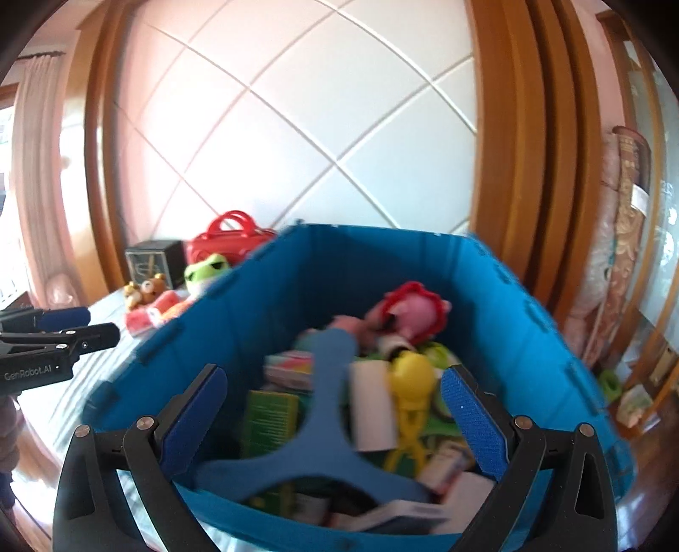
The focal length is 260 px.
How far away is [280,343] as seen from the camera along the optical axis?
443 mm

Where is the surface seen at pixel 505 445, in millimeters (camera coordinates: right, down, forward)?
(50, 46, 55)

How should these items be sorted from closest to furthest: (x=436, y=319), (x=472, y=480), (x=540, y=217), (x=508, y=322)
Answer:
(x=472, y=480), (x=508, y=322), (x=436, y=319), (x=540, y=217)

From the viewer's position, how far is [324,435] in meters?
0.24

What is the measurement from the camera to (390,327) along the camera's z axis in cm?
39.1

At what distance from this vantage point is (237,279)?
1.047 ft

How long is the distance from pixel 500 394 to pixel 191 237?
1069mm

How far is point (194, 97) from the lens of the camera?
0.66m

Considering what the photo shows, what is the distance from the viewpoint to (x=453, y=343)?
0.48 m

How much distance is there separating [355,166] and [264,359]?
0.62 meters

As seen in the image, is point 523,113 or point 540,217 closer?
point 523,113

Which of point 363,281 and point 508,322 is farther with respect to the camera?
point 363,281

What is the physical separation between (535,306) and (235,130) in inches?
36.27

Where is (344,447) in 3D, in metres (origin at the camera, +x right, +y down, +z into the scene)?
(0.009, 0.164, 0.238)

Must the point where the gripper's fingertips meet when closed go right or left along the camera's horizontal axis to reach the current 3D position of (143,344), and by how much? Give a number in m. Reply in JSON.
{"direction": "left", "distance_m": 0.167}

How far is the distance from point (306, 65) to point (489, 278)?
791 mm

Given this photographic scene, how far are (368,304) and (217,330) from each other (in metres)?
0.40

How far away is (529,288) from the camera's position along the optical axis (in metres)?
0.69

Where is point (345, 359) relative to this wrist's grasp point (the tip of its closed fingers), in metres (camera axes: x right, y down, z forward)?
(0.011, 0.044, 0.166)

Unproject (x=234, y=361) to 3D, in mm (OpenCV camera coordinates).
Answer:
(-126, 91, 303)

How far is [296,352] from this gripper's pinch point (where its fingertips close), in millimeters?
250

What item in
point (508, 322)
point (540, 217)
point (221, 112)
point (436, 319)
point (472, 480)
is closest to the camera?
point (472, 480)

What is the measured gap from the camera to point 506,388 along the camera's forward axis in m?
0.25

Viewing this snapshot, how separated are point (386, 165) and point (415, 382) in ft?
2.20

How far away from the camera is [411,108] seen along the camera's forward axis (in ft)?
2.05

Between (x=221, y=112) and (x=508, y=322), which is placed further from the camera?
(x=221, y=112)

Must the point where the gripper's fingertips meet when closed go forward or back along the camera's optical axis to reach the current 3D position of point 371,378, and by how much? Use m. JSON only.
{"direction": "forward", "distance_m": 0.140}
